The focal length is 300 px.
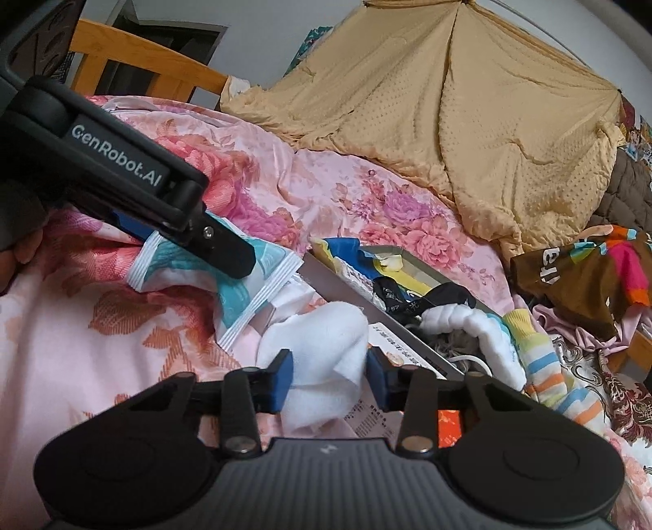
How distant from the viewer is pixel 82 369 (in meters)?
0.095

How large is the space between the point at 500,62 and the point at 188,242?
1402 millimetres

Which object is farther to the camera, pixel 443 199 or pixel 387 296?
pixel 443 199

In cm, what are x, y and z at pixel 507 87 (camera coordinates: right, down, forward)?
(70.8, -77.8, 86.3)

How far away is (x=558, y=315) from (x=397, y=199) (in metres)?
0.461

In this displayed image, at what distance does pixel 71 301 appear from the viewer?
11.1 centimetres

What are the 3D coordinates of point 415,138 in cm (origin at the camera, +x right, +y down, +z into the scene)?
(26.1, -44.1, 82.1)

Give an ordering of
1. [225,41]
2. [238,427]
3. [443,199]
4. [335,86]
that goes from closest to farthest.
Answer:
[238,427], [443,199], [335,86], [225,41]

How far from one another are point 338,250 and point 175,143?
21.8 cm

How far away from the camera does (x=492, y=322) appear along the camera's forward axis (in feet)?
0.768

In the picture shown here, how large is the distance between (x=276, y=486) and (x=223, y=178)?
0.312 metres

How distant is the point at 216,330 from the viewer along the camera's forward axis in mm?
154

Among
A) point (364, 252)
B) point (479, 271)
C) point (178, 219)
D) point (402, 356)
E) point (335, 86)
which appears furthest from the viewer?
point (335, 86)

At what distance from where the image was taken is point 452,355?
0.760ft

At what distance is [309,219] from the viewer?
0.386 m

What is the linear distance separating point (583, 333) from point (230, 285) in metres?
0.627

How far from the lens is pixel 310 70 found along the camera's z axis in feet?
3.141

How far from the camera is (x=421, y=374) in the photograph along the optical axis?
92 mm

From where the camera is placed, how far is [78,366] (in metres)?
0.094

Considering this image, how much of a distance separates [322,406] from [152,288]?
0.113 meters

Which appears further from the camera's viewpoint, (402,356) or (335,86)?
(335,86)

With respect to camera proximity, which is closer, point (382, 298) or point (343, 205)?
point (382, 298)

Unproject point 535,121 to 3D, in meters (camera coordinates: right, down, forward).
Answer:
(0.794, -0.623, 0.842)
